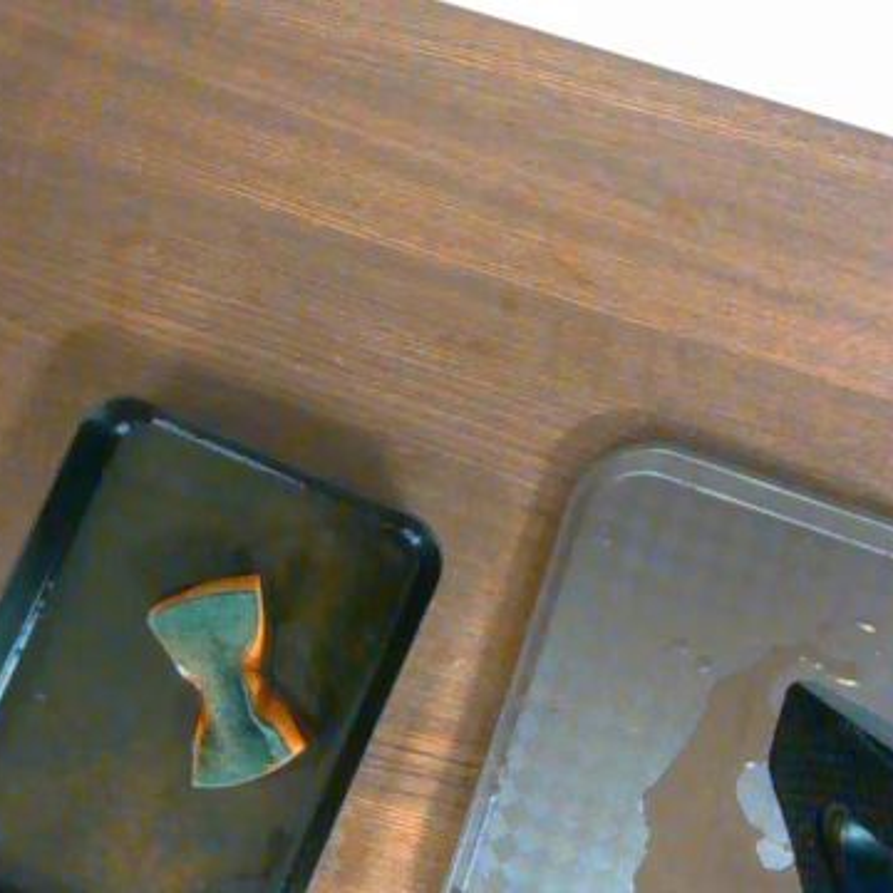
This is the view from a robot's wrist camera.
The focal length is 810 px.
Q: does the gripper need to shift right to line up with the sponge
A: nope
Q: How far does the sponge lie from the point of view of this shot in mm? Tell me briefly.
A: The sponge sits about 388 mm away.
